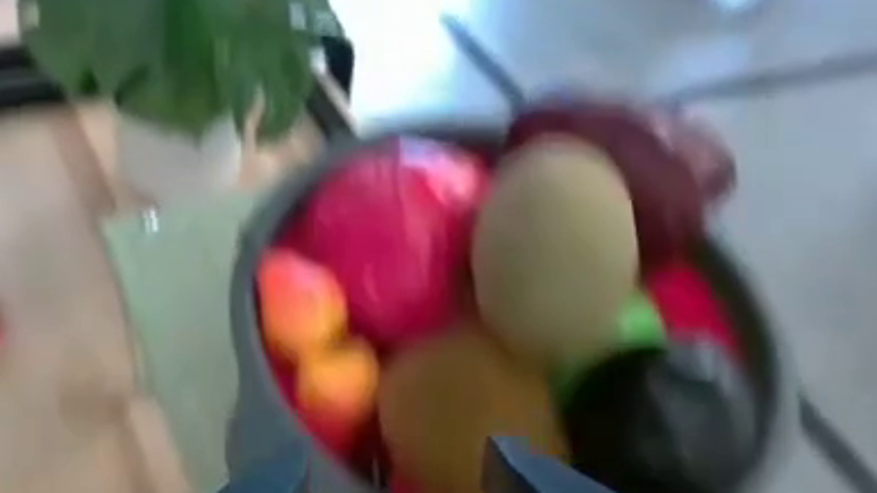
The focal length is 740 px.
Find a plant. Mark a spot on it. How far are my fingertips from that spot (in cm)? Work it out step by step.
Where the fingertips would meet: at (414, 477), depth: about 10.9 cm
Plant: at (178, 28), depth: about 39.0 cm
Ahead = object depth - fingertip depth = 39.0 - 10.9 = 28.1 cm
Right of the fingertips: about -9.8 cm
Down from the fingertips: about -18.9 cm
Straight-line distance = sqrt(ahead^2 + right^2 + down^2) = sqrt(28.1^2 + (-9.8)^2 + (-18.9)^2) = 35.3 cm
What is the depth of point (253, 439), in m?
0.22
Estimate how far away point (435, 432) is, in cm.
22.8
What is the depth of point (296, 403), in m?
0.25
